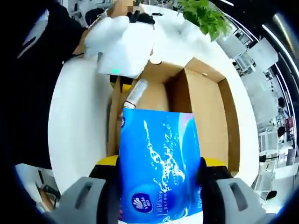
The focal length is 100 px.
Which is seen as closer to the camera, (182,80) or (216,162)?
(216,162)

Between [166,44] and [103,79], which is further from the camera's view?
[166,44]

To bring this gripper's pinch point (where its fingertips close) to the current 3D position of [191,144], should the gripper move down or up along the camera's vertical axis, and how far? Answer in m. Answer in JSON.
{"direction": "up", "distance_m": 0.023}

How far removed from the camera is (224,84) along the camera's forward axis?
25.6 centimetres

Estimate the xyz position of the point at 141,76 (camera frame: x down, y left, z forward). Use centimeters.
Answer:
(-10.5, 4.3, 26.1)

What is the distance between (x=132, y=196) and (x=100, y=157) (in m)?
0.181

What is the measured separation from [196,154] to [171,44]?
507 mm

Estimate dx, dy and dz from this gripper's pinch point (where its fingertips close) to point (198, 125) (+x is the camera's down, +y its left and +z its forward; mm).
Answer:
(-30, -76, 63)

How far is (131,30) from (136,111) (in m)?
0.089

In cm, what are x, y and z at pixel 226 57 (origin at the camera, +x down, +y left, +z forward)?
(-52.5, -65.2, 63.4)

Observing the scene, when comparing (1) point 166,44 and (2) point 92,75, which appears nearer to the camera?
(2) point 92,75

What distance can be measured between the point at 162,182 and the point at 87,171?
22.2 cm

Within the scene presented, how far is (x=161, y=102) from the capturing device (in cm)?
28.4

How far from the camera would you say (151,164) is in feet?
0.259

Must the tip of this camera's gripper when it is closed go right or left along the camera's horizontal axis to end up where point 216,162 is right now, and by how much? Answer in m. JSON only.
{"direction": "right", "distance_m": 0.051}

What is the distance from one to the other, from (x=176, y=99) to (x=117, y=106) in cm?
15.4

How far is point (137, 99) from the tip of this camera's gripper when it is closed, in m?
0.152

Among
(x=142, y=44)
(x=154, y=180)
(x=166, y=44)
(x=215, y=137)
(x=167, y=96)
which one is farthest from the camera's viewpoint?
(x=166, y=44)

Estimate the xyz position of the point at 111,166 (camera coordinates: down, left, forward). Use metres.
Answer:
(0.050, 0.042, 0.076)

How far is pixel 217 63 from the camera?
500mm

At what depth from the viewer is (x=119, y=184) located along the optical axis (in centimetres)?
6.6

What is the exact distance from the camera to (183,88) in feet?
0.753

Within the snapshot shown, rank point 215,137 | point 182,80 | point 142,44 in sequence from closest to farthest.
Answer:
point 142,44 → point 215,137 → point 182,80

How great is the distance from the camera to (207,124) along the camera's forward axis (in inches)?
8.02

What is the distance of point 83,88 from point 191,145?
30.8 centimetres

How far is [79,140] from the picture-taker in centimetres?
18.8

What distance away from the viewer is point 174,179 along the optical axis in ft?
0.243
